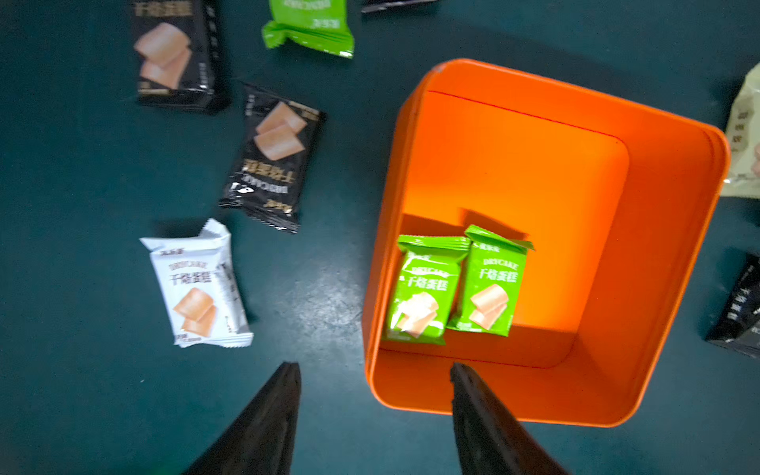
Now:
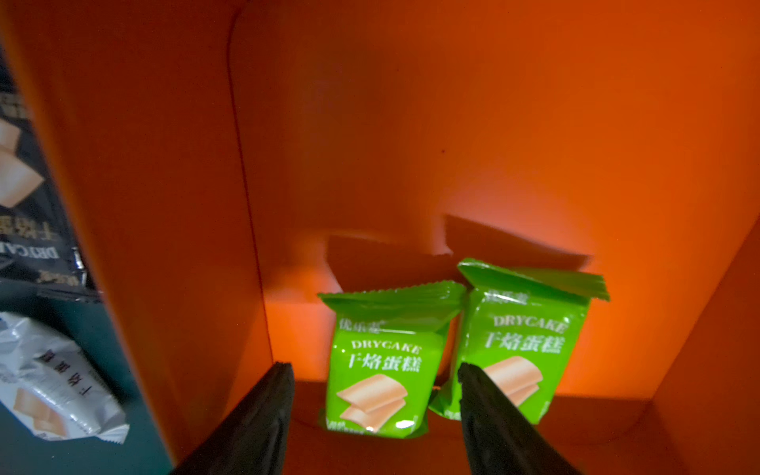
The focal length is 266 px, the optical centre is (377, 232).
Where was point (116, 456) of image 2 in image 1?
[202, 381]
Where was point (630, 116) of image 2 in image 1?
[569, 177]
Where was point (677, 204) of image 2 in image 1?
[587, 220]
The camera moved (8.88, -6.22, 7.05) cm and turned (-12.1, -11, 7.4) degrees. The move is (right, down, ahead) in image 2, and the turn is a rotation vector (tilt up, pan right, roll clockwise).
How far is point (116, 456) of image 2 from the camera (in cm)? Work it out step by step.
Same point in image 1: (202, 381)
Lens distortion: small, but non-square pixels can throw off triangulation
Depth by eye ≈ 17.0 cm
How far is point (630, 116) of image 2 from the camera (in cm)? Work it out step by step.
Same point in image 1: (569, 177)
Lens distortion: small
With the camera's turn undone = (569, 177) rotated by (12.1, 11, -7.4) degrees = (669, 61)
Shift in y = 61 - 116 = -55 px
Pixels from centre = 61 - 232 = -171 px
Depth = (focal length × move down - pixels from centre × move ahead) / shift = (266 × (-6.22) - (-171) × 7.05) / (-55) = (-1654.52 - (-1205.55)) / (-55) = -448.97 / (-55) = 8.2 cm
